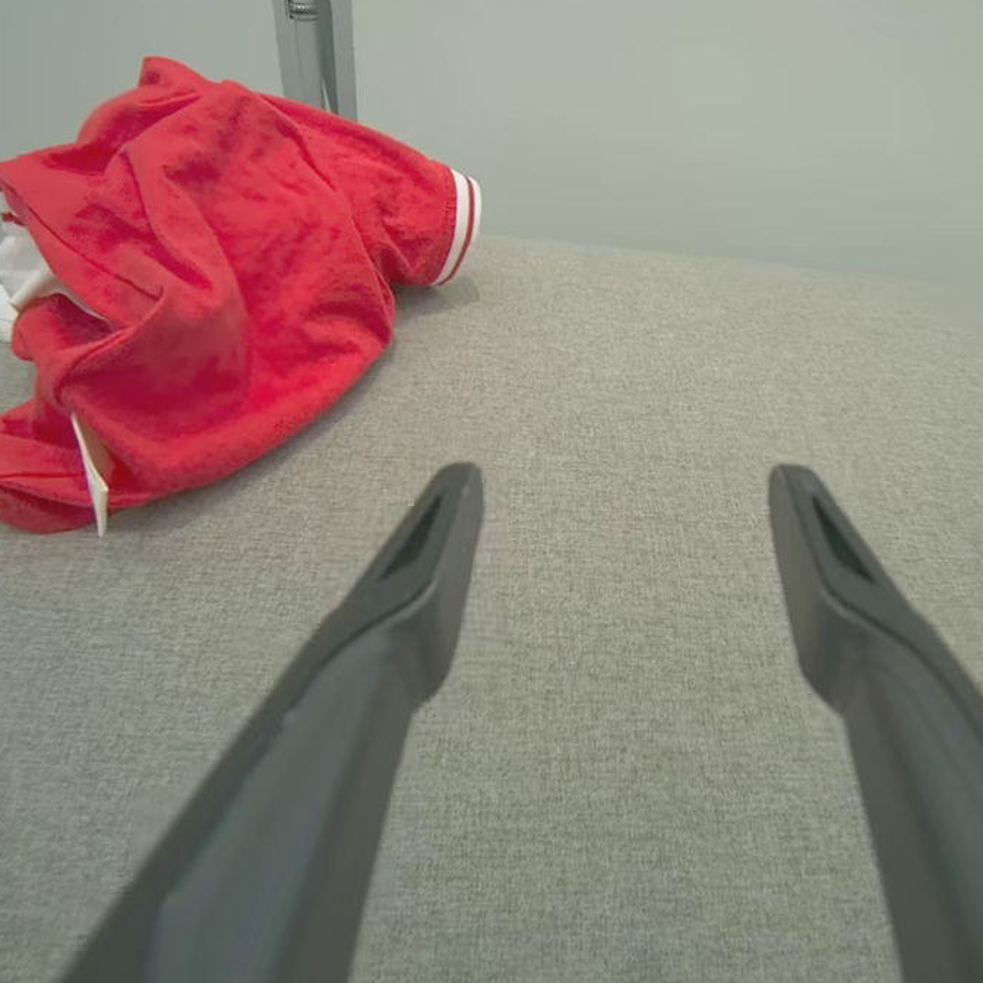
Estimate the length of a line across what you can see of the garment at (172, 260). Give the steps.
True size ≈ 13.9 cm
Opposite edges: (82, 130), (292, 433)
Size in the image = sqrt((292 - 82)^2 + (433 - 130)^2) = 369 px
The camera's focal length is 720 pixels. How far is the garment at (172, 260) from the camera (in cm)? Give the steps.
Depth = focal length * true size / size in the image = 720 * 13.9 / 369 = 27.1 cm
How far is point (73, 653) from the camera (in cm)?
19.9
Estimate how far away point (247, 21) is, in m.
0.61
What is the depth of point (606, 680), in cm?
21.4
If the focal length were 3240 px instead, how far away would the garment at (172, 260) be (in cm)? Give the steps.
Depth = focal length * true size / size in the image = 3240 * 13.9 / 369 = 122.0 cm
